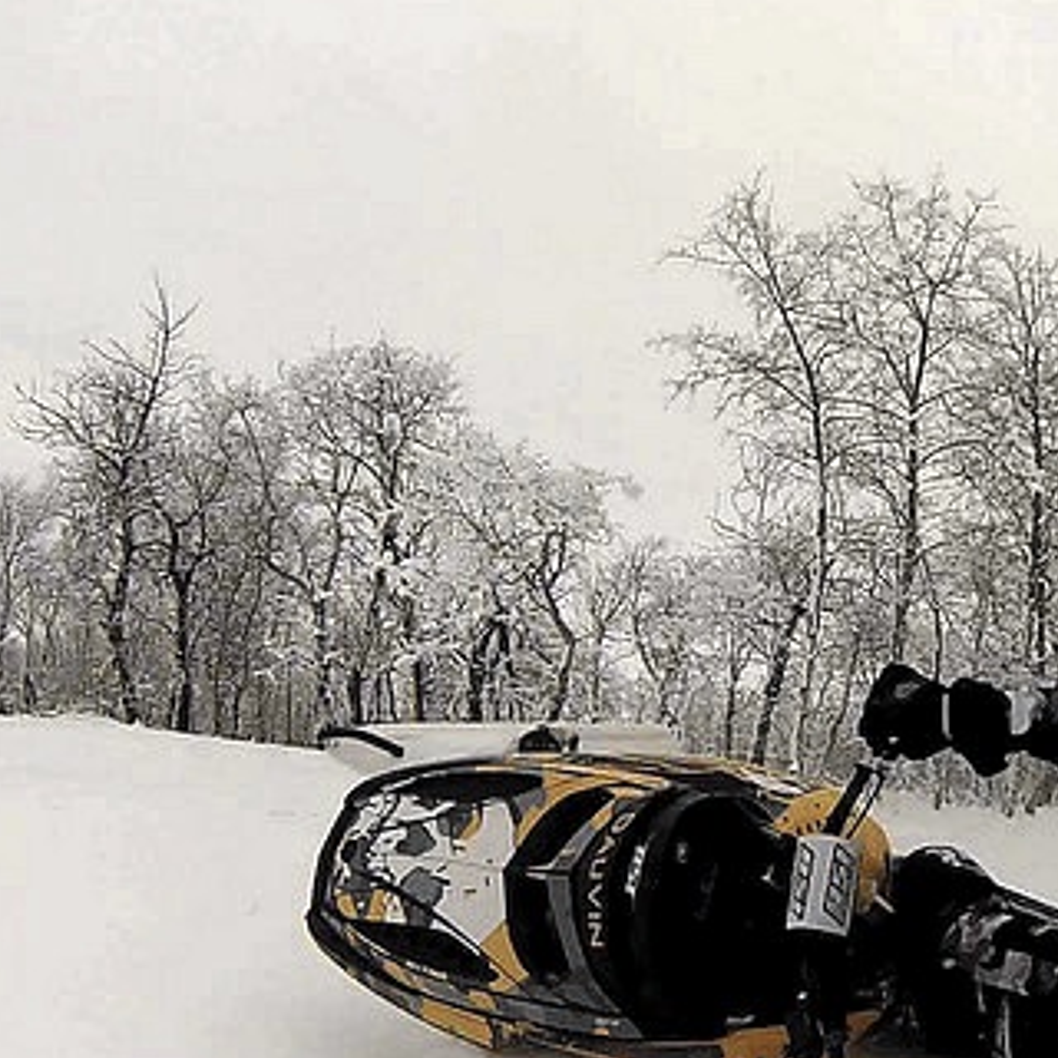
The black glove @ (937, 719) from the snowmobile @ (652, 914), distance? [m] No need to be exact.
I'd say 0.4 m.

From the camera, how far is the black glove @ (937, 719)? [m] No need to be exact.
Roughly 2.7 m.

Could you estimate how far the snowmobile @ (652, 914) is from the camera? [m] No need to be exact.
Approximately 2.7 m.

